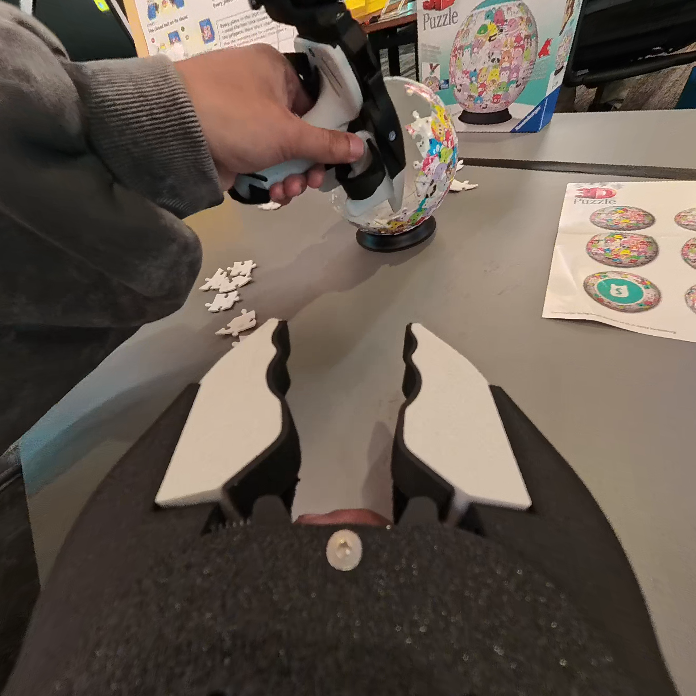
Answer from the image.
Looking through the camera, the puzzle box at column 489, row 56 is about 15.4 inches away.
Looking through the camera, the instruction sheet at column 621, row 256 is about 9.4 inches away.
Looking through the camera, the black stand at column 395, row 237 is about 12.4 inches away.
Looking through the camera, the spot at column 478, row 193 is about 13.8 inches away.
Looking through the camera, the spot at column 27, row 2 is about 57.1 inches away.
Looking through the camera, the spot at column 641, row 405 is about 6.6 inches away.
